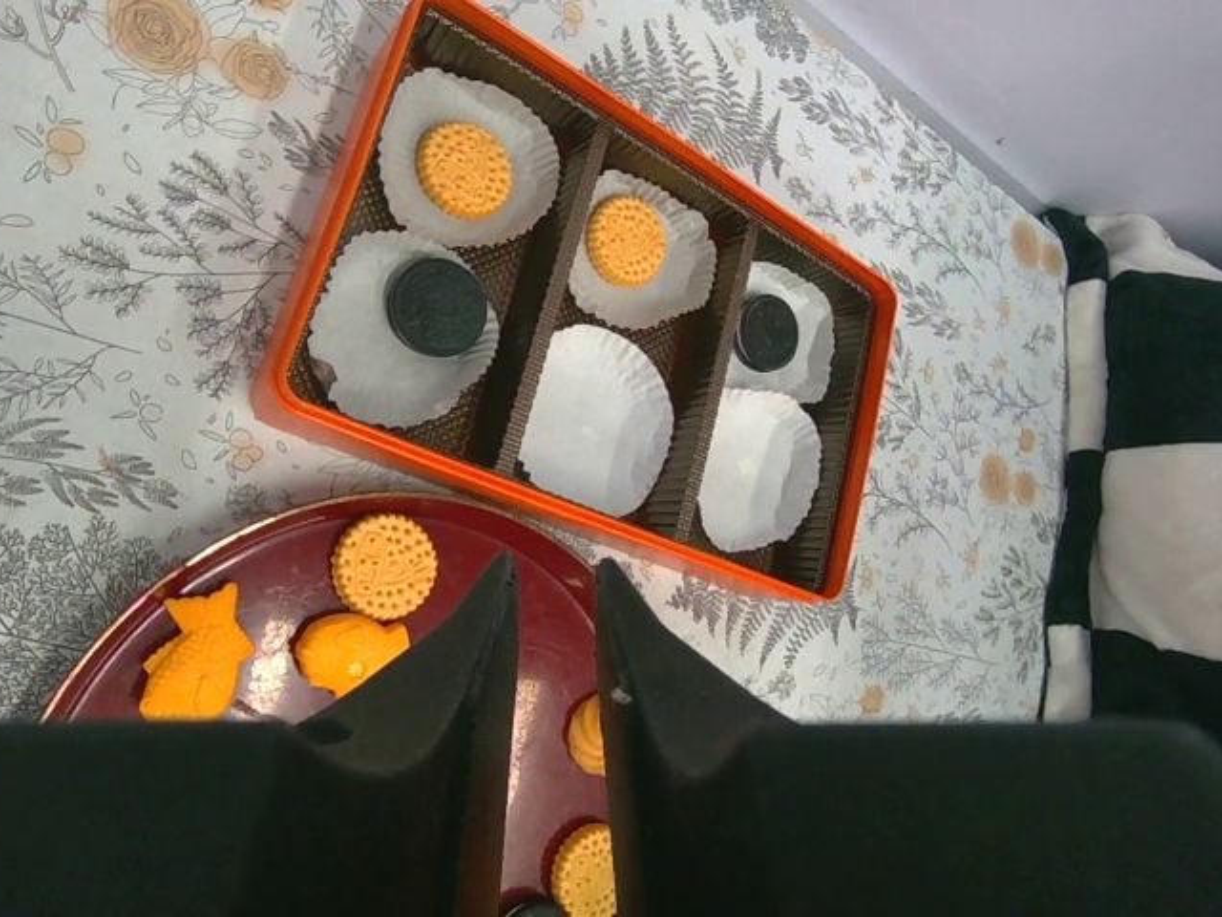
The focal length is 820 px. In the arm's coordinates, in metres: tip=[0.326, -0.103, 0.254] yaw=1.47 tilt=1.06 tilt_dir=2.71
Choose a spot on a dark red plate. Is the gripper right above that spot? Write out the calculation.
Dark red plate: pixel (272, 554)
Going straight down, the gripper lands at: (285, 555)
Error right in the picture ≈ -0.006 m
Error up in the picture ≈ 0.000 m
Picture right, in the arm's axes = (cos(yaw), sin(yaw)) = (cos(1.47), sin(1.47)) = (0.101, 0.995)
Picture up, in the arm's axes = (-sin(yaw), cos(yaw)) = (-0.995, 0.101)
Move = error right × picture right + error up × picture up = -0.006 × (0.101, 0.995) + 0.000 × (-0.995, 0.101) = (-0.001, -0.006) m
Goal = tip + move = (0.326, -0.103) + (-0.001, -0.006) = (0.325, -0.109) m
Length of the move = √((-0.001)² + (-0.006)²) = 0.006 m
Lined up (within 0.02 m)? 0.006 < 0.02, so yes
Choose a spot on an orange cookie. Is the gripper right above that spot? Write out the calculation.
Orange cookie: pixel (384, 558)
Going straight down, the gripper lands at: (285, 555)
Error right in the picture ≈ 0.042 m
Error up in the picture ≈ -0.002 m
Picture right, in the arm's axes = (cos(yaw), sin(yaw)) = (cos(1.47), sin(1.47)) = (0.101, 0.995)
Picture up, in the arm's axes = (-sin(yaw), cos(yaw)) = (-0.995, 0.101)
Move = error right × picture right + error up × picture up = 0.042 × (0.101, 0.995) + (-0.002) × (-0.995, 0.101) = (0.006, 0.042) m
Goal = tip + move = (0.326, -0.103) + (0.006, 0.042) = (0.332, -0.061) m
Length of the move = √(0.006² + 0.042²) = 0.042 m
Lined up (within 0.02 m)? 0.042 ≥ 0.02, so no
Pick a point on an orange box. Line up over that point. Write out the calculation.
Orange box: pixel (529, 276)
Going straight down, the gripper lands at: (285, 555)
Error right in the picture ≈ 0.109 m
Error up in the picture ≈ 0.138 m
Picture right, in the arm's axes = (cos(yaw), sin(yaw)) = (cos(1.47), sin(1.47)) = (0.101, 0.995)
Picture up, in the arm's axes = (-sin(yaw), cos(yaw)) = (-0.995, 0.101)
Move = error right × picture right + error up × picture up = 0.109 × (0.101, 0.995) + 0.138 × (-0.995, 0.101) = (-0.126, 0.122) m
Goal = tip + move = (0.326, -0.103) + (-0.126, 0.122) = (0.200, 0.019) m
Length of the move = √((-0.126)² + 0.122²) = 0.175 m
Lined up before the move (within 0.02 m)? 0.175 ≥ 0.02, so no
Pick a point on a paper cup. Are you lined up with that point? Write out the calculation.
Paper cup: pixel (598, 434)
Going straight down, the gripper lands at: (285, 555)
Error right in the picture ≈ 0.157 m
Error up in the picture ≈ 0.063 m
Picture right, in the arm's axes = (cos(yaw), sin(yaw)) = (cos(1.47), sin(1.47)) = (0.101, 0.995)
Picture up, in the arm's axes = (-sin(yaw), cos(yaw)) = (-0.995, 0.101)
Move = error right × picture right + error up × picture up = 0.157 × (0.101, 0.995) + 0.063 × (-0.995, 0.101) = (-0.047, 0.163) m
Goal = tip + move = (0.326, -0.103) + (-0.047, 0.163) = (0.279, 0.060) m
Length of the move = √((-0.047)² + 0.163²) = 0.170 m
Lined up (within 0.02 m)? 0.170 ≥ 0.02, so no
